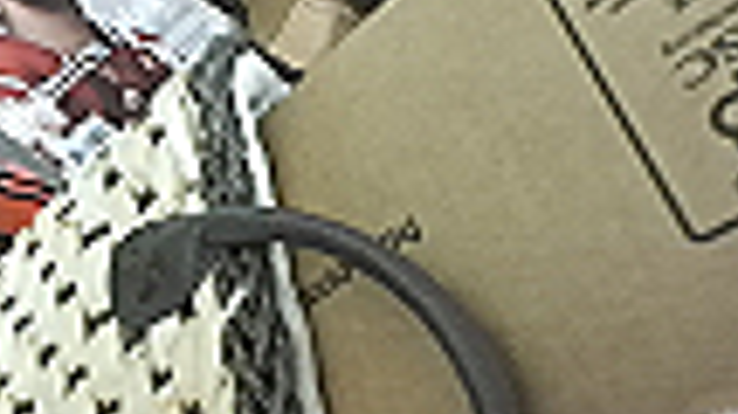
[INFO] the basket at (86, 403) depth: 19.0 cm.
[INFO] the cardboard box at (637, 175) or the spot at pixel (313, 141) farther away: The spot at pixel (313, 141).
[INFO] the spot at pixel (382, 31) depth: 20.1 cm.
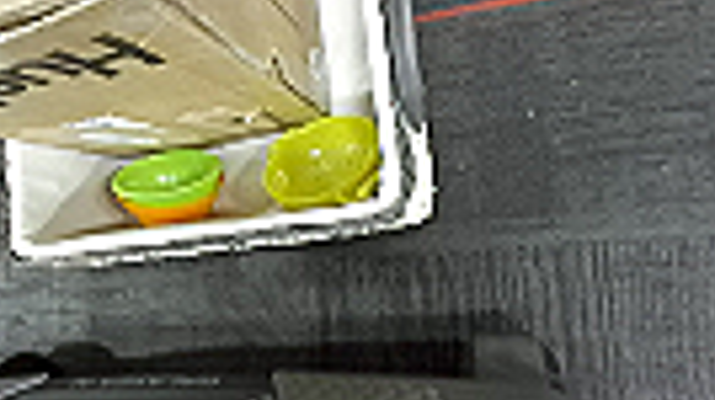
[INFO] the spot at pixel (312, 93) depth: 43.8 cm.
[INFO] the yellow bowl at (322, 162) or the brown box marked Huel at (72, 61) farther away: The yellow bowl.
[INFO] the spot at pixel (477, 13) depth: 49.1 cm.
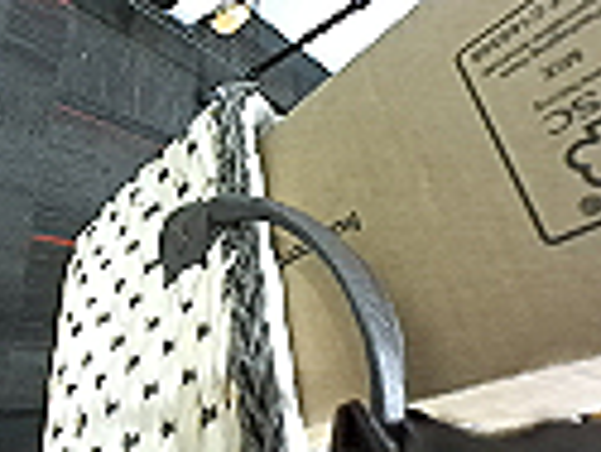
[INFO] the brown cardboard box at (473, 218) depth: 15.0 cm.
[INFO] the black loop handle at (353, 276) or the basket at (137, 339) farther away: The basket.
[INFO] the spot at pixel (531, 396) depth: 15.3 cm.
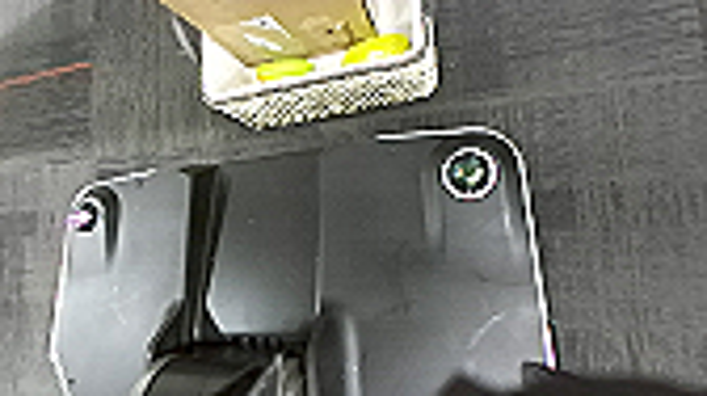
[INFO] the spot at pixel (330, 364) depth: 41.5 cm.
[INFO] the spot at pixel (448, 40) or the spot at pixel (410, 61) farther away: The spot at pixel (448, 40).
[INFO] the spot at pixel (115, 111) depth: 90.4 cm.
